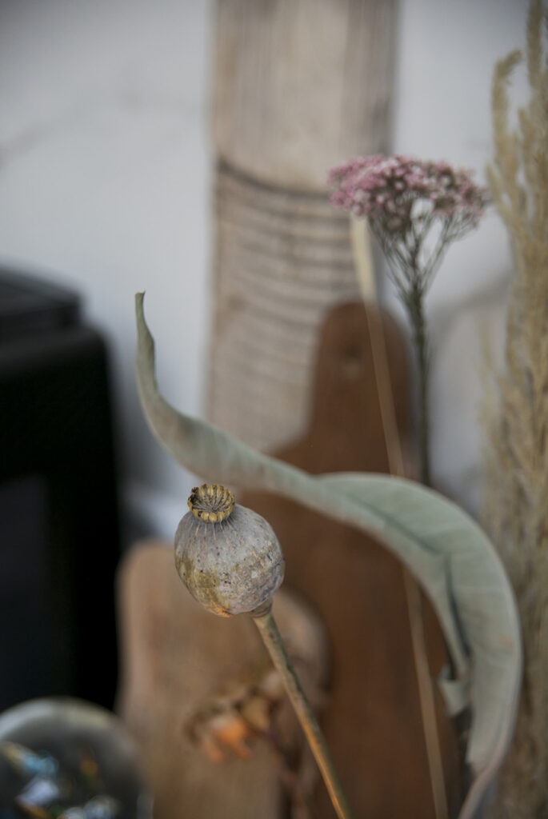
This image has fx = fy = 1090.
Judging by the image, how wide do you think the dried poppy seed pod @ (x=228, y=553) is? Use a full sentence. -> In reality, the dried poppy seed pod @ (x=228, y=553) is 3.5 cm wide.
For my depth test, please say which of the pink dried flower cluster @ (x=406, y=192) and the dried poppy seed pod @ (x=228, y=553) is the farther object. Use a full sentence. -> Comparing the pink dried flower cluster @ (x=406, y=192) with the dried poppy seed pod @ (x=228, y=553), the object at greater depth is the pink dried flower cluster.
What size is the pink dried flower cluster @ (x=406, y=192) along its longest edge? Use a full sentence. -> Lengthwise, the pink dried flower cluster @ (x=406, y=192) comes in at around 7.0 cm.
